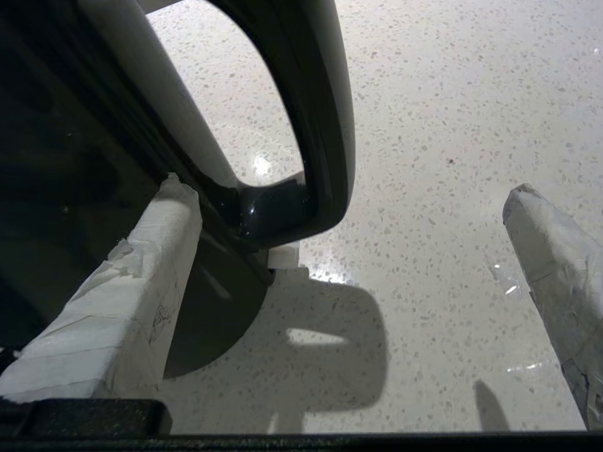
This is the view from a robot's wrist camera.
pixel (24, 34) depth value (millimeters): 81
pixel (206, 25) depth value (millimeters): 374
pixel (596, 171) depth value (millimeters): 255
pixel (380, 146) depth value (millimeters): 284
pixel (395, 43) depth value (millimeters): 324
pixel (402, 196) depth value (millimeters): 265
